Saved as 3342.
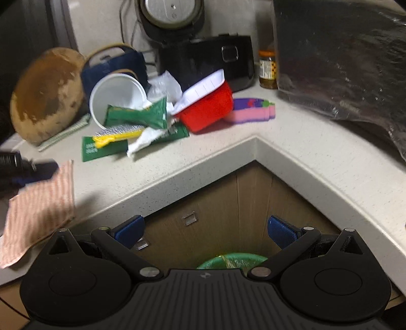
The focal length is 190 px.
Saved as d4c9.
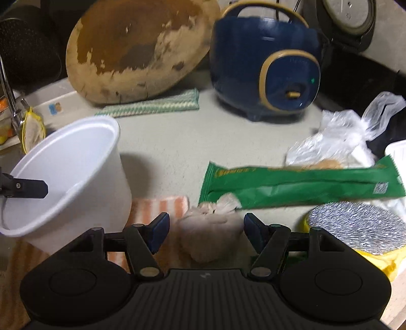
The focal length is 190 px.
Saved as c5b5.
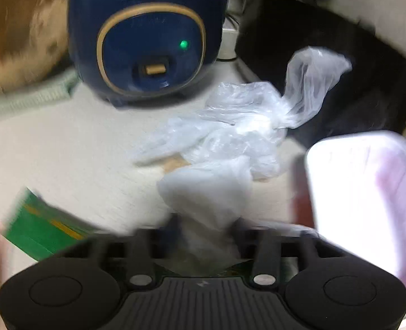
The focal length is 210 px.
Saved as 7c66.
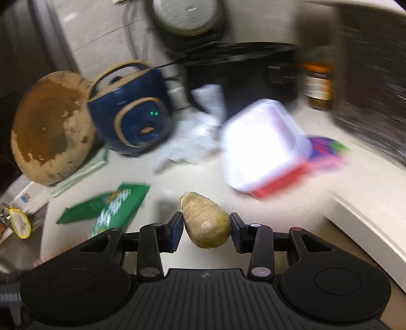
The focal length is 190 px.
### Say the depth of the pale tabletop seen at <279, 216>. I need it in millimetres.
About 245 millimetres

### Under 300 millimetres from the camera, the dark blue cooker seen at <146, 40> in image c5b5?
Yes

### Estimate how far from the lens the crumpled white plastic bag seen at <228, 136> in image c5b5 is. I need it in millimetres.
About 182 millimetres

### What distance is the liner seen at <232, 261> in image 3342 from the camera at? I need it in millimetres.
About 497 millimetres

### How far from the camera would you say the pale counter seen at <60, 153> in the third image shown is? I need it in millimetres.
About 210 millimetres

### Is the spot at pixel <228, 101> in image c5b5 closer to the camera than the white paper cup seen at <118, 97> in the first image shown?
Yes

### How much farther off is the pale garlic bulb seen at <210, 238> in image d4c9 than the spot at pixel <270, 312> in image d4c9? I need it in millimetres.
About 103 millimetres

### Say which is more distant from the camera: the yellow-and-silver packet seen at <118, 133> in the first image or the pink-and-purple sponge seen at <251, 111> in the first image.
The pink-and-purple sponge

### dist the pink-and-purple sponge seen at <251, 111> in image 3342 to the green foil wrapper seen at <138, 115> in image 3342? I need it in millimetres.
About 216 millimetres

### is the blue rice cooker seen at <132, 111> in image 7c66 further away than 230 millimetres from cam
Yes

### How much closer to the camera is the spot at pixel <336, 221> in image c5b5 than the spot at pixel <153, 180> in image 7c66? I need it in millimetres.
216 millimetres

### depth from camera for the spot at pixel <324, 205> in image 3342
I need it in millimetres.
About 235 millimetres

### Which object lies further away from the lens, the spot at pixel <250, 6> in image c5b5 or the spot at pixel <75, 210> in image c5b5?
The spot at pixel <250, 6> in image c5b5

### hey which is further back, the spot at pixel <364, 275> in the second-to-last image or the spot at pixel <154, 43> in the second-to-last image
The spot at pixel <154, 43> in the second-to-last image

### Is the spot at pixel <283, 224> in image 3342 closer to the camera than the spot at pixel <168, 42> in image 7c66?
Yes

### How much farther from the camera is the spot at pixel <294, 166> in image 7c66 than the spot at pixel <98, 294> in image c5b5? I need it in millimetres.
161 millimetres

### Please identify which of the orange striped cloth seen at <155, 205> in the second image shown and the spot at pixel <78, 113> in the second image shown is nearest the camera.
The orange striped cloth seen at <155, 205> in the second image shown

